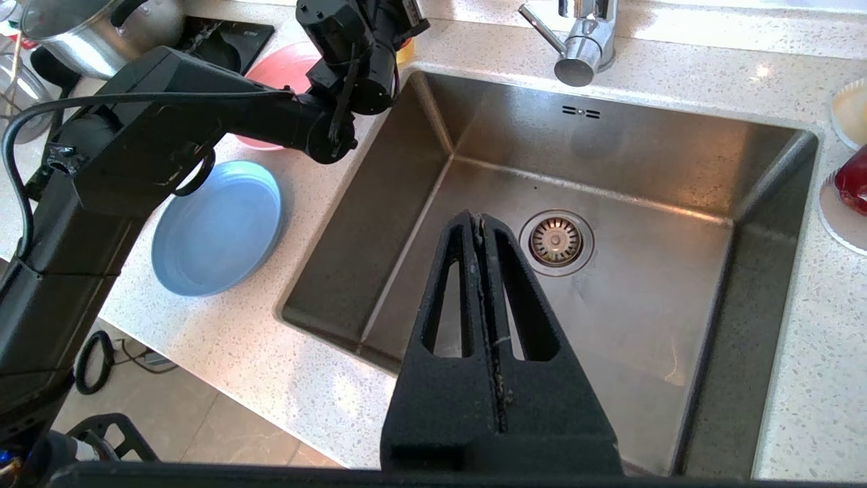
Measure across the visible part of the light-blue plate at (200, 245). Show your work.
True size ≈ 19.4 cm
Edge pixels: (159, 279), (276, 185)
Apparent size = √((276 − 159)² + (279 − 185)²) = 150 px
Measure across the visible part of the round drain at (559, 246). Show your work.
True size ≈ 10.8 cm
Edge pixels: (544, 212), (572, 273)
Apparent size = √((572 − 544)² + (273 − 212)²) = 67 px
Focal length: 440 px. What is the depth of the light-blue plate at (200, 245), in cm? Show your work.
Distance from the camera = focal length × true size / apparent size = 440 × 19.4 / 150 = 56.9 cm
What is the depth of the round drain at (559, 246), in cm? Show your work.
Distance from the camera = focal length × true size / apparent size = 440 × 10.8 / 67 = 70.9 cm
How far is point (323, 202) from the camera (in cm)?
57.5
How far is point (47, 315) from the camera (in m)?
0.351
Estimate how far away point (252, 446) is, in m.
1.387
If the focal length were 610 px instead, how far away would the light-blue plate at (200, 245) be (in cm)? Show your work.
Distance from the camera = focal length × true size / apparent size = 610 × 19.4 / 150 = 78.9 cm
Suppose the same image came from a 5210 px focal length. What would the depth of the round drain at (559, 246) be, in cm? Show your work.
Distance from the camera = focal length × true size / apparent size = 5210 × 10.8 / 67 = 839.8 cm
